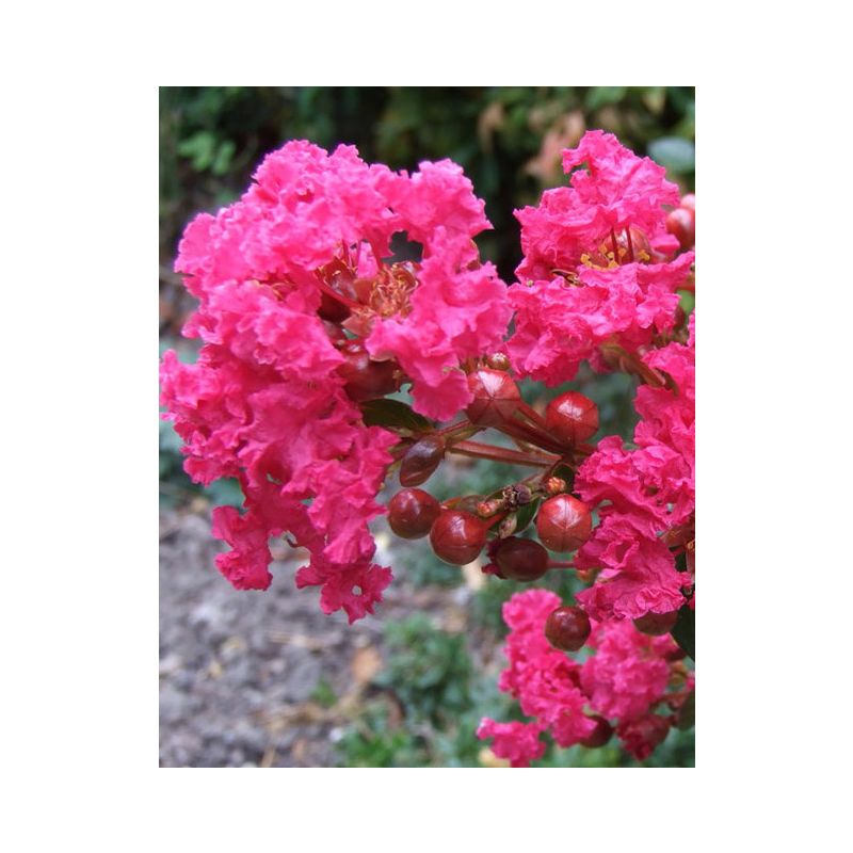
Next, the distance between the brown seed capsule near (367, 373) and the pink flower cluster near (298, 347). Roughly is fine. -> 14 mm
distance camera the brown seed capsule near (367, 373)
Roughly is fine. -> 262 mm
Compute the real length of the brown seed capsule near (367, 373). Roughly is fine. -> 11 mm
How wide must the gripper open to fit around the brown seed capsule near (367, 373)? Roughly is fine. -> 7 mm
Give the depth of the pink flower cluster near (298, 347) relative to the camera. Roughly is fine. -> 255 mm
